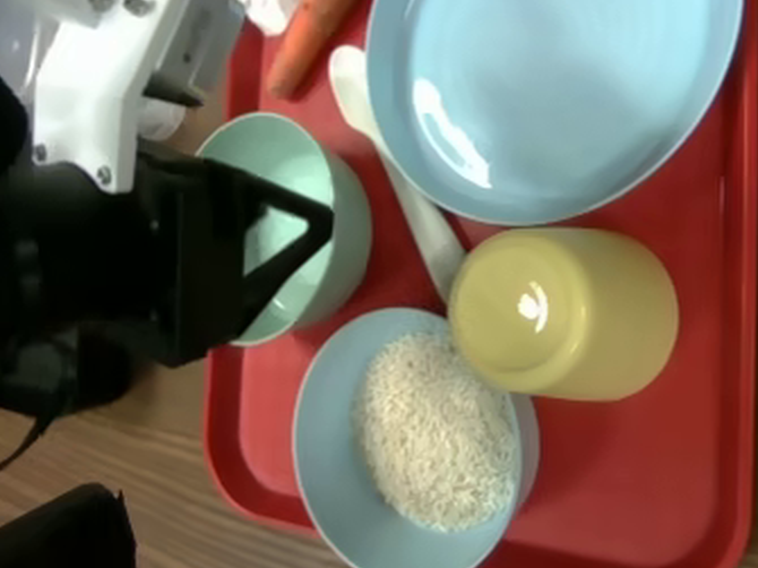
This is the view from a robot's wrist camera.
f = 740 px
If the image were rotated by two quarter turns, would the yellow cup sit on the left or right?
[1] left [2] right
[1] left
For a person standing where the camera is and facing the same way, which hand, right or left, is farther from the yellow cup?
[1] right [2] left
[2] left
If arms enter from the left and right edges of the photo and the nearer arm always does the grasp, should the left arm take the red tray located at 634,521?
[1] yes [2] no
[2] no
